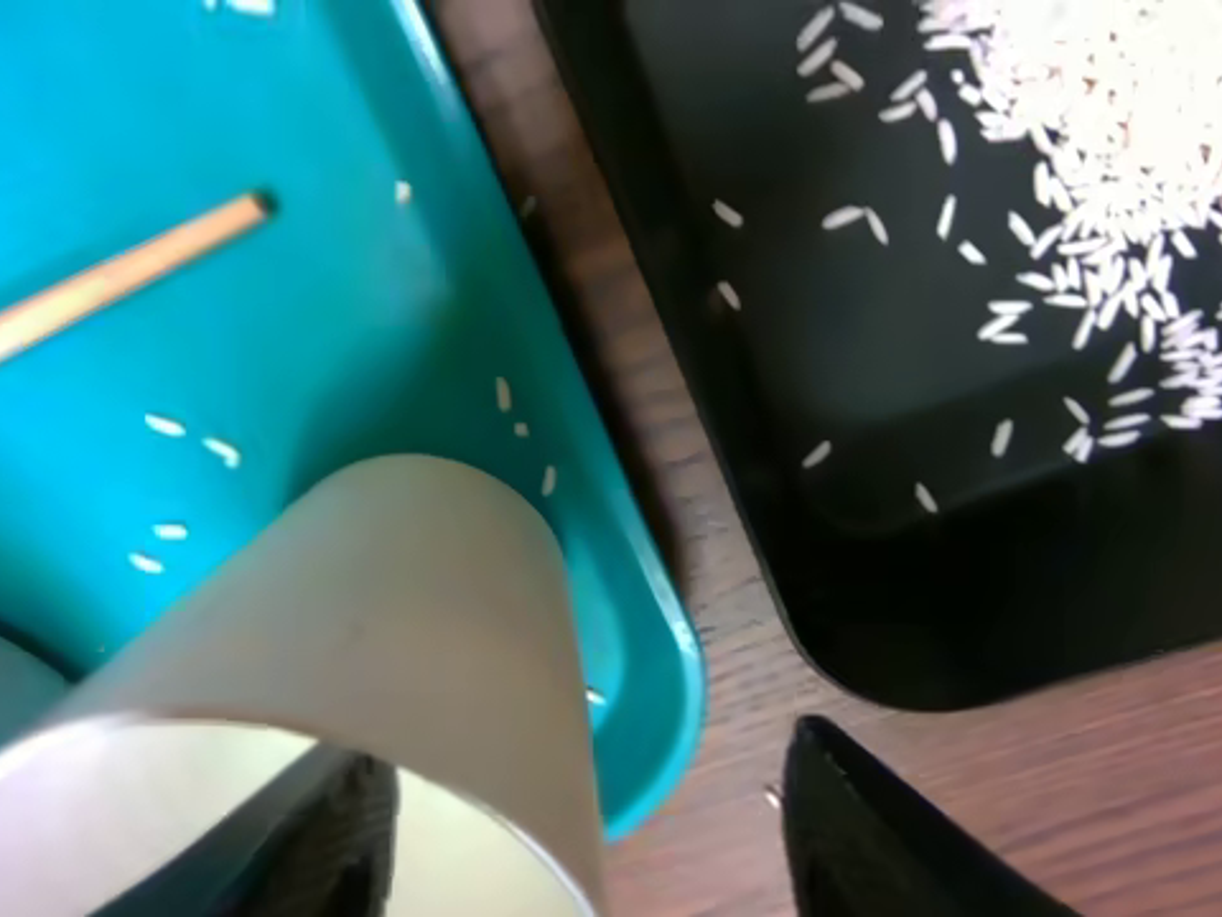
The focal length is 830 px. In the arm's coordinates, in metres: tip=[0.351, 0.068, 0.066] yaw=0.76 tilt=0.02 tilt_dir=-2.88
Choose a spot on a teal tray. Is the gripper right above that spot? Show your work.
Teal tray: at (87, 128)
Going straight down, the gripper lands at: (584, 758)
Offset right in the picture ≈ -0.083 m
Offset up in the picture ≈ 0.065 m
Picture right, in the arm's axes = (cos(yaw), sin(yaw)) = (cos(0.76), sin(0.76)) = (0.725, 0.689)
Picture up, in the arm's axes = (-sin(yaw), cos(yaw)) = (-0.689, 0.725)
Move = offset right · picture right + offset up · picture up = -0.083 · (0.725, 0.689) + 0.065 · (-0.689, 0.725) = (-0.105, -0.010) m
Target = tip + move = (0.351, 0.068) + (-0.105, -0.010) = (0.246, 0.058) m
Distance to move = √((-0.105)² + (-0.010)²) = 0.105 m
Lined up (within 0.02 m)? 0.105 ≥ 0.02, so no
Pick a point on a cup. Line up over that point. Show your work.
Cup: at (365, 635)
Going straight down, the gripper lands at: (584, 758)
Offset right in the picture ≈ -0.026 m
Offset up in the picture ≈ 0.013 m
Picture right, in the arm's axes = (cos(yaw), sin(yaw)) = (cos(0.76), sin(0.76)) = (0.725, 0.689)
Picture up, in the arm's axes = (-sin(yaw), cos(yaw)) = (-0.689, 0.725)
Move = offset right · picture right + offset up · picture up = -0.026 · (0.725, 0.689) + 0.013 · (-0.689, 0.725) = (-0.028, -0.008) m
Target = tip + move = (0.351, 0.068) + (-0.028, -0.008) = (0.323, 0.060) m
Distance to move = √((-0.028)² + (-0.008)²) = 0.029 m
Already lined up (within 0.02 m)? 0.029 ≥ 0.02, so no
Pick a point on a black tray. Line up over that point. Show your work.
Black tray: at (1001, 533)
Going straight down, the gripper lands at: (584, 758)
Offset right in the picture ≈ 0.077 m
Offset up in the picture ≈ -0.006 m, ignoring height (the point only appears above the landing spot because of the viewpoint)
Picture right, in the arm's axes = (cos(yaw), sin(yaw)) = (cos(0.76), sin(0.76)) = (0.725, 0.689)
Picture up, in the arm's axes = (-sin(yaw), cos(yaw)) = (-0.689, 0.725)
Move = offset right · picture right + offset up · picture up = 0.077 · (0.725, 0.689) + (-0.006) · (-0.689, 0.725) = (0.060, 0.049) m
Target = tip + move = (0.351, 0.068) + (0.060, 0.049) = (0.411, 0.117) m
Distance to move = √(0.060² + 0.049²) = 0.077 m
Already lined up (within 0.02 m)? 0.077 ≥ 0.02, so no
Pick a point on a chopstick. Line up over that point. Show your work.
Chopstick: at (21, 322)
Going straight down, the gripper lands at: (584, 758)
Offset right in the picture ≈ -0.101 m
Offset up in the picture ≈ 0.033 m
Picture right, in the arm's axes = (cos(yaw), sin(yaw)) = (cos(0.76), sin(0.76)) = (0.725, 0.689)
Picture up, in the arm's axes = (-sin(yaw), cos(yaw)) = (-0.689, 0.725)
Move = offset right · picture right + offset up · picture up = -0.101 · (0.725, 0.689) + 0.033 · (-0.689, 0.725) = (-0.096, -0.046) m
Target = tip + move = (0.351, 0.068) + (-0.096, -0.046) = (0.255, 0.022) m
Distance to move = √((-0.096)² + (-0.046)²) = 0.106 m
Already lined up (within 0.02 m)? 0.106 ≥ 0.02, so no
